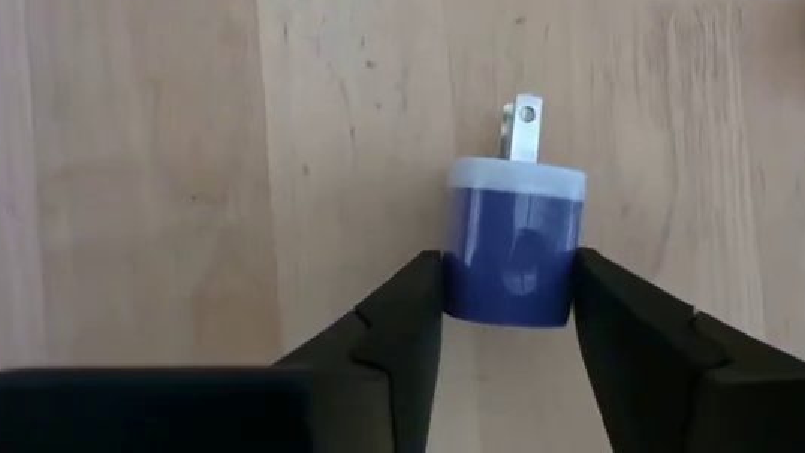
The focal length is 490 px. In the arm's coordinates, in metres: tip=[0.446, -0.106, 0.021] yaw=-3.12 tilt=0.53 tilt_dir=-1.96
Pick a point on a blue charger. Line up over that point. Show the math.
Blue charger: pixel (516, 247)
Where the gripper would land: (505, 268)
Offset right in the picture ~ -0.002 m
Offset up in the picture ~ 0.004 m
Picture right, in the arm's axes = (cos(yaw), sin(yaw)) = (cos(-3.12), sin(-3.12)) = (-1.000, -0.022)
Picture up, in the arm's axes = (-sin(yaw), cos(yaw)) = (0.022, -1.000)
Move = offset right * picture right + offset up * picture up = -0.002 * (-1.000, -0.022) + 0.004 * (0.022, -1.000) = (0.002, -0.004) m
Target = tip + move = (0.446, -0.106) + (0.002, -0.004) = (0.448, -0.110) m
Length of the move = sqrt(0.002**2 + (-0.004)**2) = 0.004 m
Lined up before the move (within 0.02 m)? 0.004 < 0.02, so yes
